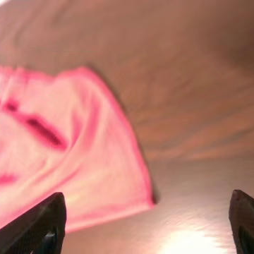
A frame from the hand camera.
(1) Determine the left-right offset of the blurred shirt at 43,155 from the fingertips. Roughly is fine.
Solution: From here, 16 cm left.
